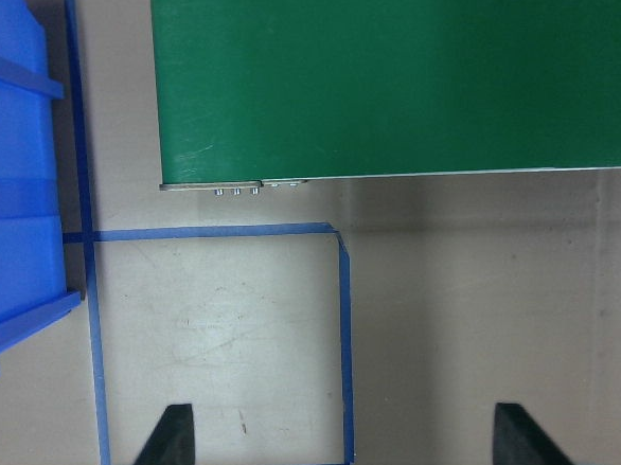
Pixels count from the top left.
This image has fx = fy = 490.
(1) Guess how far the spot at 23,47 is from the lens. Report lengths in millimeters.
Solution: 401 mm.
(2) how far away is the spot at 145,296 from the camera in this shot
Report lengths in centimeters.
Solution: 46.7 cm.
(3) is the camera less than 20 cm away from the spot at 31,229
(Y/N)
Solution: N.
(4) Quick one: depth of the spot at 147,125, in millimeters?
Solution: 451 mm.
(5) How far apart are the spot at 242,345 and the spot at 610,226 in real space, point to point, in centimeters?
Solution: 36.7 cm.
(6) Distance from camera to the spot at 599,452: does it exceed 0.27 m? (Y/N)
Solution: Y.
